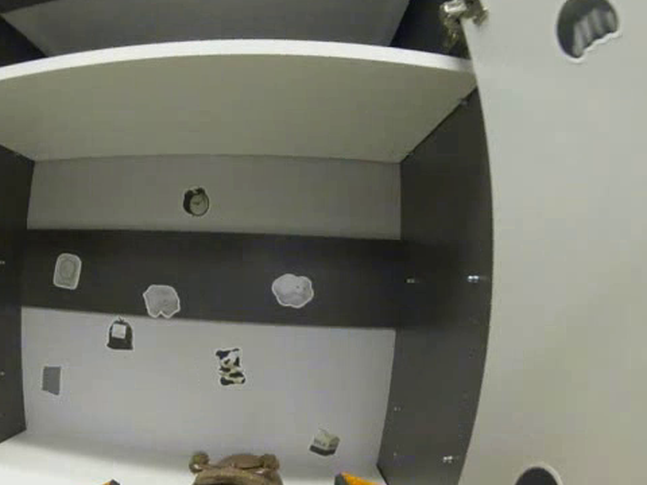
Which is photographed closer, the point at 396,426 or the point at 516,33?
the point at 516,33

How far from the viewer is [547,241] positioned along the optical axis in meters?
0.196

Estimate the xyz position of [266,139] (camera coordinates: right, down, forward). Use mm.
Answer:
(-60, -132, 472)

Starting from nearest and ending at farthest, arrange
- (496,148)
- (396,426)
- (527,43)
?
1. (527,43)
2. (496,148)
3. (396,426)

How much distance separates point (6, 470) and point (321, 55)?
57.7 cm

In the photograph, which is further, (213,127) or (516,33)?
(213,127)

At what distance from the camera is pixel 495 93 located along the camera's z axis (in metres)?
0.243

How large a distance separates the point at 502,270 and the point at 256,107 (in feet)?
0.879

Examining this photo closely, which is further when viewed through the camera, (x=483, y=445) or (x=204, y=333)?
(x=204, y=333)

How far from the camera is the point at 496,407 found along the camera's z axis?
0.217 m

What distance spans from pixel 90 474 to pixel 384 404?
1.257 ft

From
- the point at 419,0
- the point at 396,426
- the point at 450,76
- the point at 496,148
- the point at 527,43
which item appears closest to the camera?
the point at 527,43

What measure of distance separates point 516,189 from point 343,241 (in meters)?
0.324

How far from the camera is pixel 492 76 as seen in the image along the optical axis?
24.1cm

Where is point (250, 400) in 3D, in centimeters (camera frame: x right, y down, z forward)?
(-8.6, 22.6, 50.5)

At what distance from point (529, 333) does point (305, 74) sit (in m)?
0.258

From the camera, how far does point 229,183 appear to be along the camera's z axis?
53.0 centimetres

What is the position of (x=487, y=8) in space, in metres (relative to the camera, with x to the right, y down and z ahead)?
(0.118, -0.173, 0.229)

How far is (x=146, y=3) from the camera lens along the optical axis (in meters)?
0.392

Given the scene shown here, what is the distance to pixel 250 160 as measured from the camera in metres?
0.536

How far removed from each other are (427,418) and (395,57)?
34.8 cm

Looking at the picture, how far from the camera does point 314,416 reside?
20.15 inches

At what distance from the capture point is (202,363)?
0.503 metres
